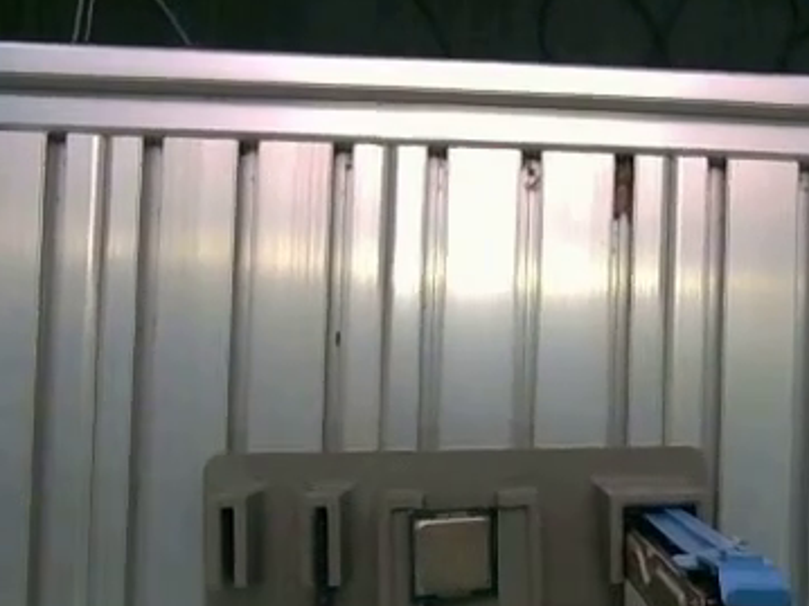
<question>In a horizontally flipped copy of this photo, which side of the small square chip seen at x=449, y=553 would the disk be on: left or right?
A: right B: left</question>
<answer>B</answer>
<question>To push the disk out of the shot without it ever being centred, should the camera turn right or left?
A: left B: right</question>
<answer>A</answer>
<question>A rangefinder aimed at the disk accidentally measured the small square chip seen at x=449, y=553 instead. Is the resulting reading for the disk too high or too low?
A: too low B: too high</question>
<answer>B</answer>
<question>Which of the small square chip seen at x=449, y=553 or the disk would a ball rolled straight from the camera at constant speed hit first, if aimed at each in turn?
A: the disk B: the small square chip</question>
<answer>A</answer>
